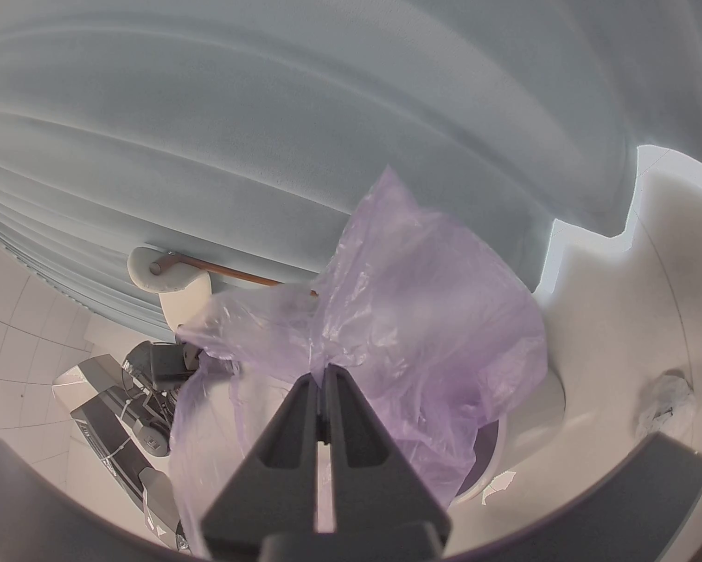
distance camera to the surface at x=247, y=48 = 16cm
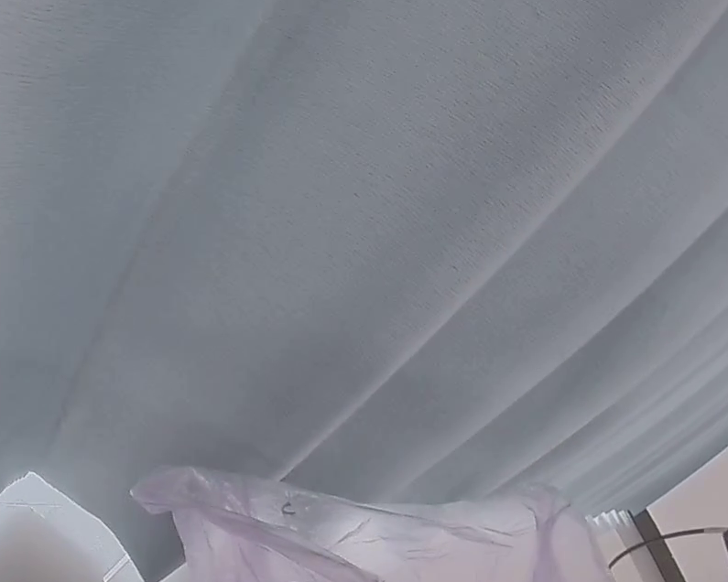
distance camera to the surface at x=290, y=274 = 25cm
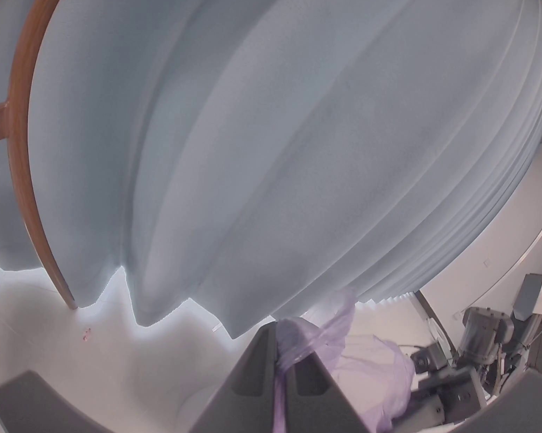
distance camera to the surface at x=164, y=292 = 27cm
